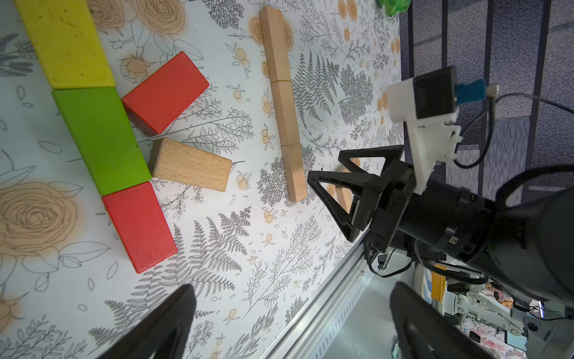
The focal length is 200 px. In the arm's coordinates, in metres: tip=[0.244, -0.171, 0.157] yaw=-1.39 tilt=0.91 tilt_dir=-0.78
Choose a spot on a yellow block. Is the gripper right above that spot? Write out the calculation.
Yellow block: pixel (65, 41)
Spot straight below the gripper: (184, 235)
Gap right in the image ≈ -0.074 m
Gap up in the image ≈ 0.124 m
Image right, in the arm's axes = (cos(yaw), sin(yaw)) = (cos(-1.39), sin(-1.39)) = (0.180, -0.984)
Image up, in the arm's axes = (-sin(yaw), cos(yaw)) = (0.984, 0.180)
Move = gap right × image right + gap up × image up = -0.074 × (0.180, -0.984) + 0.124 × (0.984, 0.180) = (0.109, 0.095) m
Goal = tip + move = (0.244, -0.171) + (0.109, 0.095) = (0.353, -0.076) m
Length of the move = √(0.109² + 0.095²) = 0.145 m
Lined up (within 0.02 m)? 0.145 ≥ 0.02, so no
